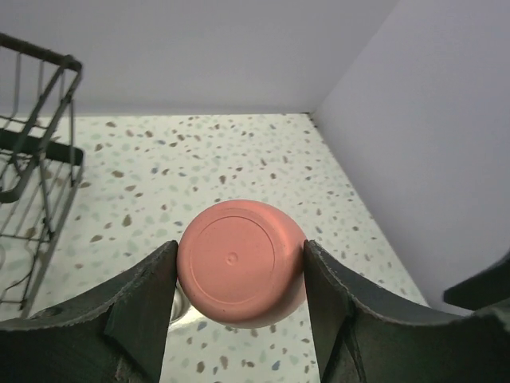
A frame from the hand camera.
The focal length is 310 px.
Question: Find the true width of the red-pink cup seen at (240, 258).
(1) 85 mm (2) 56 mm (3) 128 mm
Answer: (2)

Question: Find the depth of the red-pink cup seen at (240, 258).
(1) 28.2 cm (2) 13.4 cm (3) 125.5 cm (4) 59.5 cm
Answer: (2)

